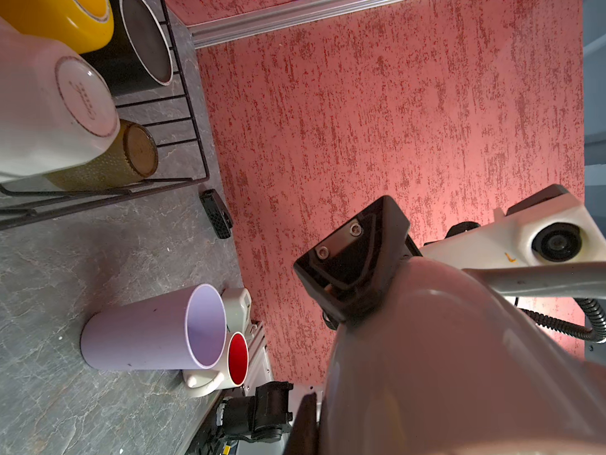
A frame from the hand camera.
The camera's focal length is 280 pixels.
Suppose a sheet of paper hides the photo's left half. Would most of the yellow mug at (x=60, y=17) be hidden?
Yes
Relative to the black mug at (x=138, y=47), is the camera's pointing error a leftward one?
No
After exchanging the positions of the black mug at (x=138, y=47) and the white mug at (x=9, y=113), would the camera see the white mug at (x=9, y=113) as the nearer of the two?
No
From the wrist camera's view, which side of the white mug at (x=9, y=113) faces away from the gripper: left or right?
Left
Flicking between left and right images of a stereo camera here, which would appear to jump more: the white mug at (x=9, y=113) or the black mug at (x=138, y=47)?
The white mug
